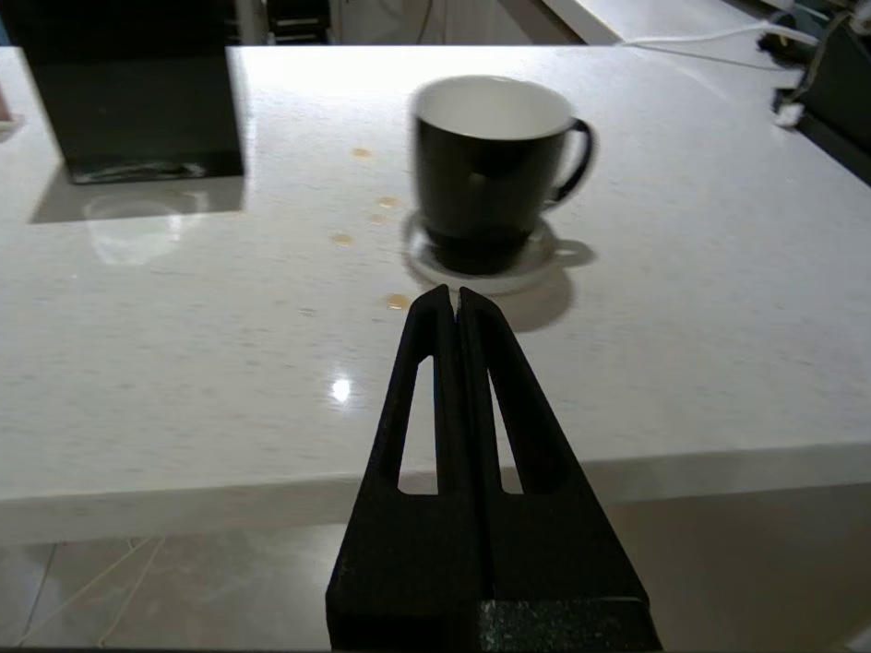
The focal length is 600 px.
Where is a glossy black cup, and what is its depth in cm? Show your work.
Position in the image: (494, 123)
Edge pixels: (502, 77), (502, 268)
Size in the image = 268 - 77 = 191 px
Physical size: about 11.9 cm
Depth = focal length * physical size / size in the image = 600 * 11.9 / 191 = 37.4 cm
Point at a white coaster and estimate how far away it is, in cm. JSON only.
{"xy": [530, 268], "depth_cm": 37.4}
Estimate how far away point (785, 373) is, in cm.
32.8
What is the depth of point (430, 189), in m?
0.348
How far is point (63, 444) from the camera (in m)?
0.284
